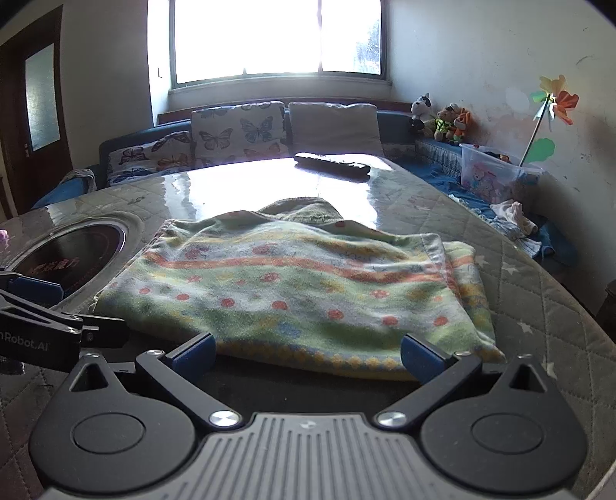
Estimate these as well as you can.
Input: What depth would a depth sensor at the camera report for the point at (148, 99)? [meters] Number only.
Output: 1.525
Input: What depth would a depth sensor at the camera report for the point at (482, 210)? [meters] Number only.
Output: 1.114
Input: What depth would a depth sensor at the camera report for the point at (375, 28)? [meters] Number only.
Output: 2.065
